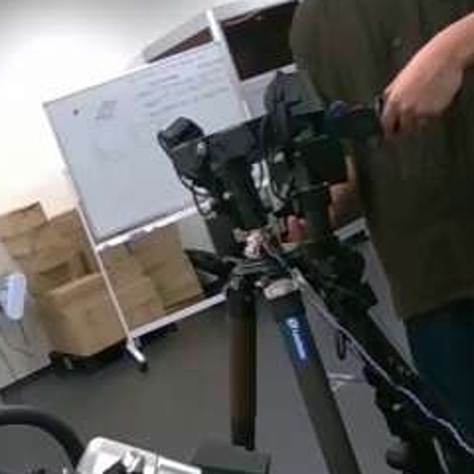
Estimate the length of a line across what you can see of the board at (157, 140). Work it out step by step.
True span ≈ 84.6 cm
Endpoints: (131, 71), (182, 207)
Apparent span = √((182 - 131)² + (207 - 71)²) = 145 px
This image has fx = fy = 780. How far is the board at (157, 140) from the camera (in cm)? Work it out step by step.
Depth = focal length × true span / apparent span = 780 × 84.6 / 145 = 455.1 cm
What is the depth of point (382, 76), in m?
1.374
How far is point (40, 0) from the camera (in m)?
5.122
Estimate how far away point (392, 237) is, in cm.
149.9
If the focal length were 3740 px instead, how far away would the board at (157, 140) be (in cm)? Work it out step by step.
Depth = focal length × true span / apparent span = 3740 × 84.6 / 145 = 2182.1 cm
